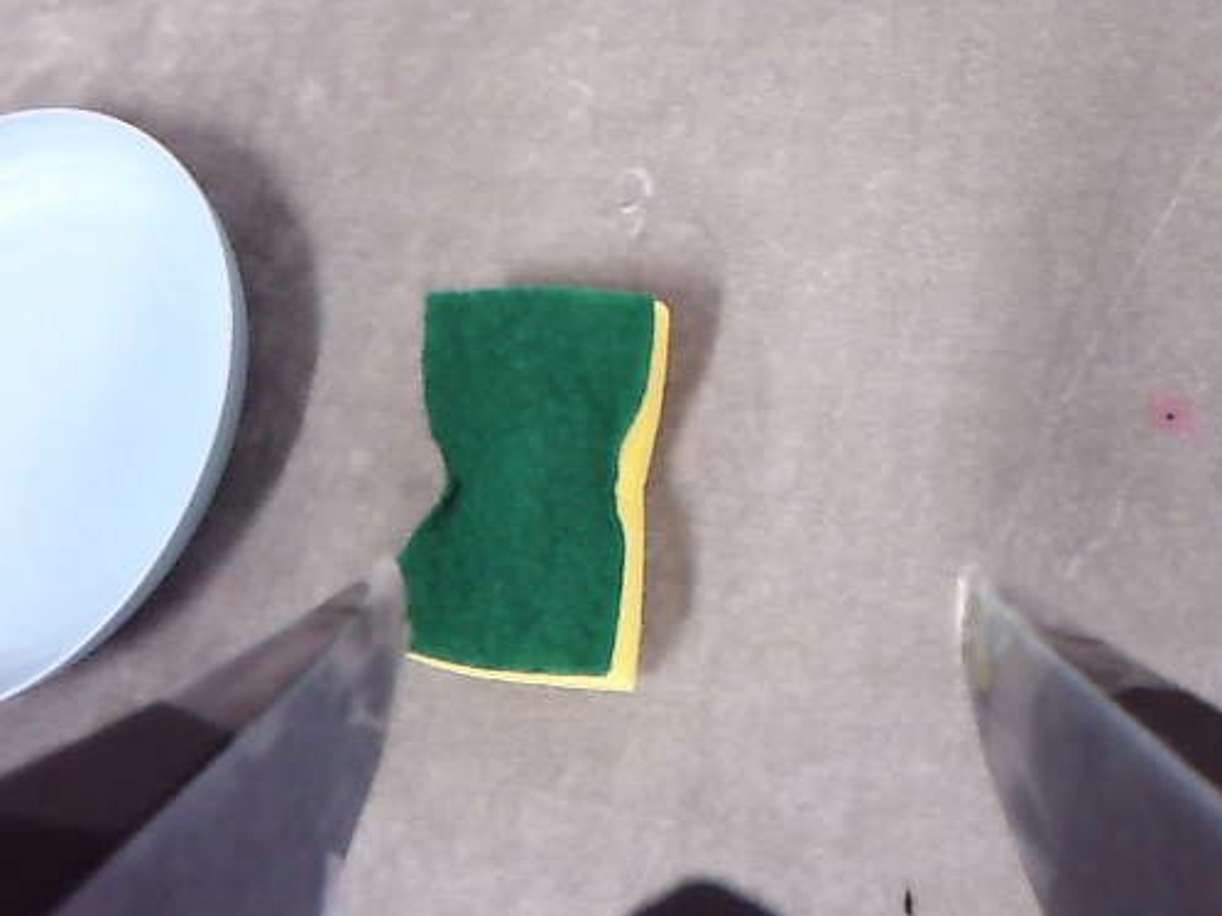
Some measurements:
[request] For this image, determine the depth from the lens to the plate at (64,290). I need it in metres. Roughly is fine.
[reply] 0.38 m
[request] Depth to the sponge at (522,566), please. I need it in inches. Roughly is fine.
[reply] 11 in
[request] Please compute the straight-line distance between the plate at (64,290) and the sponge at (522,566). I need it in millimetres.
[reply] 214 mm
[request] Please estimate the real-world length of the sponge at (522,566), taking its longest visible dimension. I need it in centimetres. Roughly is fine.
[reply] 10 cm
